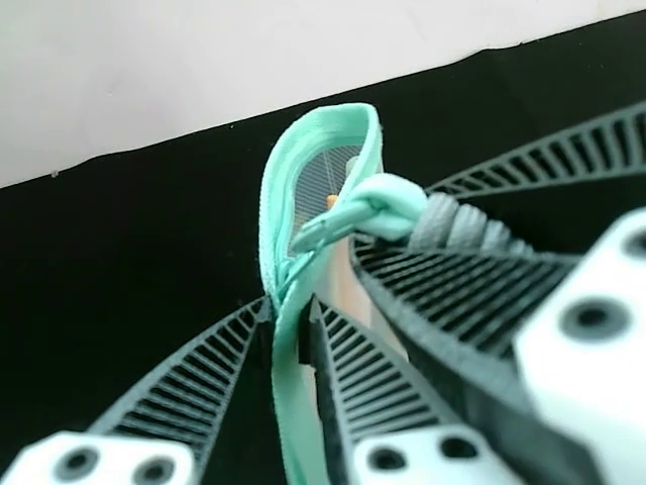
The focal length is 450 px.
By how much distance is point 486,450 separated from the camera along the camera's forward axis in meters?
0.07

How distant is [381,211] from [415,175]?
12.22 inches

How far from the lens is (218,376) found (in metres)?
0.10

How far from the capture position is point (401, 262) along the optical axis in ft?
0.38

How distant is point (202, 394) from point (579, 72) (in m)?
0.50

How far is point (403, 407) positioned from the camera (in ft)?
0.29

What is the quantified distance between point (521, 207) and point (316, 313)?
0.06 metres

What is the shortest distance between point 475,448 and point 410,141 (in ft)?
1.33

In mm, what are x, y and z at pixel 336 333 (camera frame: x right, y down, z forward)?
(4, 22, 117)

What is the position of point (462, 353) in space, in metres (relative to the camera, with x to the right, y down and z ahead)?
(0.024, 0.018, 0.079)

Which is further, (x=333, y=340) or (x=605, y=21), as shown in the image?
(x=605, y=21)

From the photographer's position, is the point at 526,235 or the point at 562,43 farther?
the point at 562,43

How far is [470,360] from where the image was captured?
76mm

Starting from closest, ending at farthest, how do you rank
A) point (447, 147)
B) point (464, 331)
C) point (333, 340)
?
point (464, 331) < point (333, 340) < point (447, 147)

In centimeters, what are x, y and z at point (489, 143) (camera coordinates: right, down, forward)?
(15.7, -9.8, 43.1)

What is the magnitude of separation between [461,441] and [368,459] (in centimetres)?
1.6

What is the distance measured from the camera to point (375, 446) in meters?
0.08

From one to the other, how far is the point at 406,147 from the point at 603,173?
37.0 cm

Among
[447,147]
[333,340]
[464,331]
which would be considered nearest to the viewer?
[464,331]

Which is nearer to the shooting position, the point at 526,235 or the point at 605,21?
the point at 526,235

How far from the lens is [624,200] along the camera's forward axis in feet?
0.28

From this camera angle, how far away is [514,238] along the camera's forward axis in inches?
4.29

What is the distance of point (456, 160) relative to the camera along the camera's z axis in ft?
1.40
